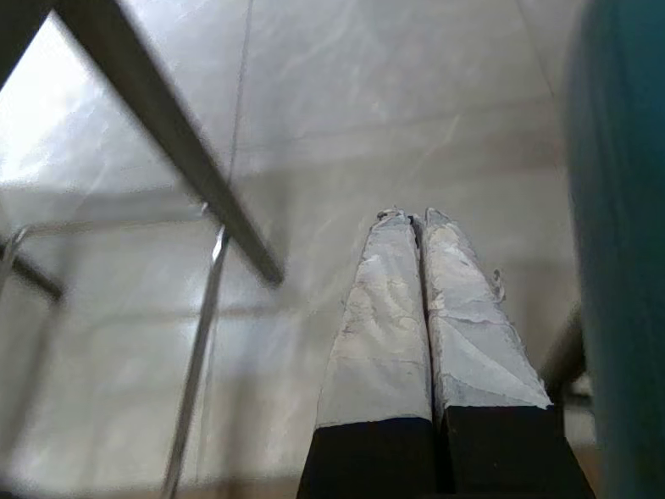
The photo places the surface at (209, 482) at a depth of 72.7 cm.
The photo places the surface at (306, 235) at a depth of 92.4 cm.
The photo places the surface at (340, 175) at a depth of 98.7 cm.
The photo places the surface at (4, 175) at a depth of 114.3 cm.
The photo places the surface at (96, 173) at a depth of 110.0 cm.
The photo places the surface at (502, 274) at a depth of 82.3 cm.
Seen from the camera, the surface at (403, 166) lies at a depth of 97.6 cm.
